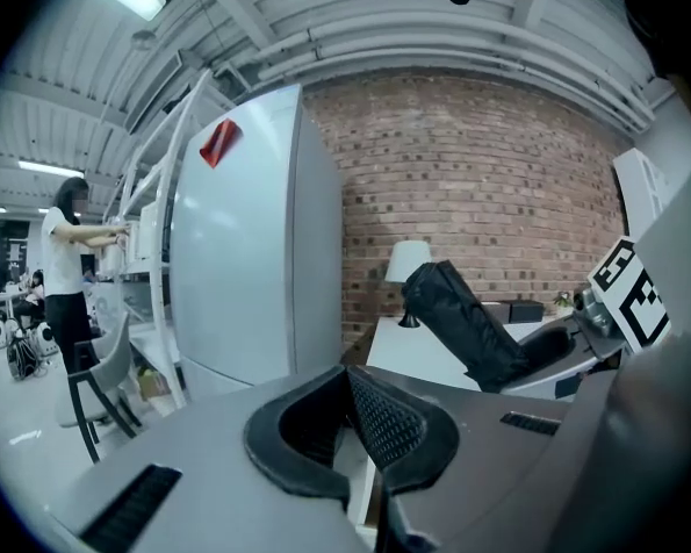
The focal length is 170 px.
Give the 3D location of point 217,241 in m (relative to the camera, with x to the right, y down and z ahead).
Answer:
(-0.329, -0.094, 0.389)

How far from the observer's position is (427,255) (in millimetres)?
671

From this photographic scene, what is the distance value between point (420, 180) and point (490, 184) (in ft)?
1.286

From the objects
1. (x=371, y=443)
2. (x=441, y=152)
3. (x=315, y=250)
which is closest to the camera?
(x=371, y=443)

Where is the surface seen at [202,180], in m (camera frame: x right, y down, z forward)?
(-0.430, -0.295, 0.404)

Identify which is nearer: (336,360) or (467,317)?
(467,317)

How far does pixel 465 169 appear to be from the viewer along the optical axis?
757mm

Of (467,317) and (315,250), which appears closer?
(467,317)

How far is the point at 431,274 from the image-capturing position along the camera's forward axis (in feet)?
0.477

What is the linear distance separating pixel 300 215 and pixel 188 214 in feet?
1.233

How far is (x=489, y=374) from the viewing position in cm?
12.9

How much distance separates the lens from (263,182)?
14.01 inches

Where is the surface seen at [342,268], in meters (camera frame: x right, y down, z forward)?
(-0.018, -0.041, 0.935)

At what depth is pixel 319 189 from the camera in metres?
0.560

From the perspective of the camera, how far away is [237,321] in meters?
0.378

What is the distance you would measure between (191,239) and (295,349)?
0.449 m

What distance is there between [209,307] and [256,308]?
0.175 meters

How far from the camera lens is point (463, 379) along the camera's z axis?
0.315 meters

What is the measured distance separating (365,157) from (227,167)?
766 mm

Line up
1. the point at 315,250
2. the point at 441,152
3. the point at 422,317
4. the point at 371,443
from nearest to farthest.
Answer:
the point at 371,443 → the point at 422,317 → the point at 315,250 → the point at 441,152

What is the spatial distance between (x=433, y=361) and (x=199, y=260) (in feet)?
2.305

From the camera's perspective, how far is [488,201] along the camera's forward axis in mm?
737

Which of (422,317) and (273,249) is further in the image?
(273,249)
